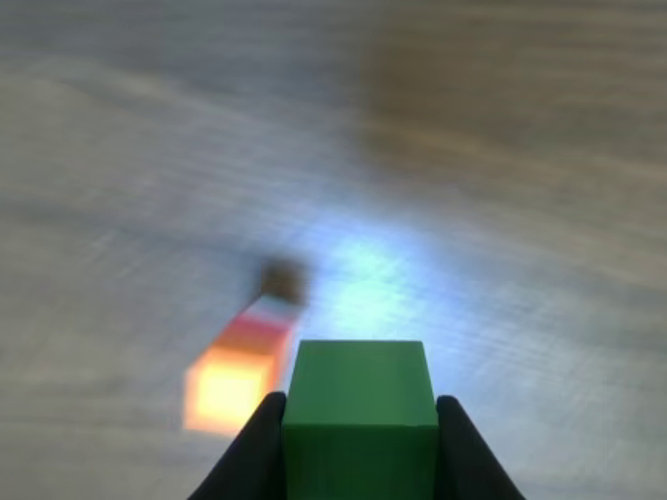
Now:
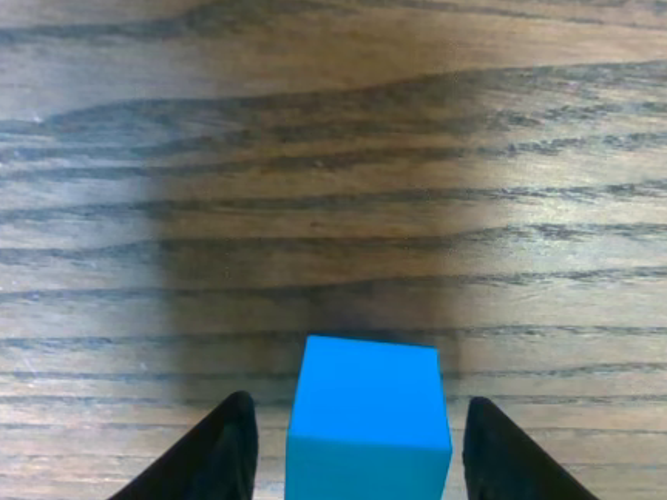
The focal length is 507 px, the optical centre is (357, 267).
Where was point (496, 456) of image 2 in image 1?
on the gripper
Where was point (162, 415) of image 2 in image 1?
out of view
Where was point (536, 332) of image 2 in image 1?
out of view
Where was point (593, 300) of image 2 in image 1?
out of view
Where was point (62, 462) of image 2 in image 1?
out of view
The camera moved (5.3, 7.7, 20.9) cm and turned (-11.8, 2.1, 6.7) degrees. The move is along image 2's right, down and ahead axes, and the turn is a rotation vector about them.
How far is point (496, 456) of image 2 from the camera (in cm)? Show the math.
Match in image 1: it moves with the camera, so can't triangulate
Depth ≈ 7.4 cm
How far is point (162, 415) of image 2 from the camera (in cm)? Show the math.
Match in image 1: out of view, so can't triangulate
Depth ≈ 10.9 cm
